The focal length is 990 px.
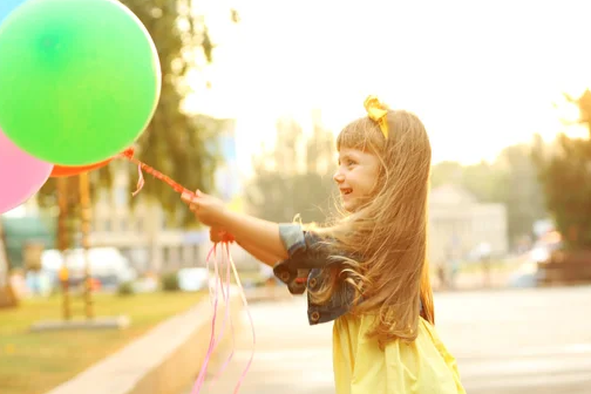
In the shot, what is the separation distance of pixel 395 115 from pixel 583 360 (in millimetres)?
6538

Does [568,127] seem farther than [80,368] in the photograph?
Yes

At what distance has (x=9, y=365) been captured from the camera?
27.8 ft

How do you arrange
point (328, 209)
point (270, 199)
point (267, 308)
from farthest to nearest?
point (270, 199) > point (267, 308) > point (328, 209)

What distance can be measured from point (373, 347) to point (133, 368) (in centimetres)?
385

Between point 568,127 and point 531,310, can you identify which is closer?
point 531,310

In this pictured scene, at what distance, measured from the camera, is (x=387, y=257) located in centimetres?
327

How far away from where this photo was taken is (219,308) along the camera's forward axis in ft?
48.1

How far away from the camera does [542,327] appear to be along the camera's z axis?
1309cm

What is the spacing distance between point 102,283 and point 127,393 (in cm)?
4261

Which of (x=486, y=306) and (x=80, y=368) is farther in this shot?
(x=486, y=306)

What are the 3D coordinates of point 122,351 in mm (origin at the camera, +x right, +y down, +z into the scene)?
(-1427, 1273, 8190)

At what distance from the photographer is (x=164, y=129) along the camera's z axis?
18.0 meters

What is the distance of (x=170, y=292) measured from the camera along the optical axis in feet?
95.1

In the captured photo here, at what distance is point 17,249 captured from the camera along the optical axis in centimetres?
5314

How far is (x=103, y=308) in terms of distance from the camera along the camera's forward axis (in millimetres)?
18987

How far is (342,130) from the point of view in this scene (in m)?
3.50

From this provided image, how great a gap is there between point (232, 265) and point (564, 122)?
29.7 meters

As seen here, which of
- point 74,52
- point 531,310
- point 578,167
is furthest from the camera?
point 578,167

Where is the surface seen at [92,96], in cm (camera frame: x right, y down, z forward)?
(-64, -32, 312)

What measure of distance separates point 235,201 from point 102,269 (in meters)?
14.7

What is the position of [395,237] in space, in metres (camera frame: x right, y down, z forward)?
(0.33, 0.13, 3.28)

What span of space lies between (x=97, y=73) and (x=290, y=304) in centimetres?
2267
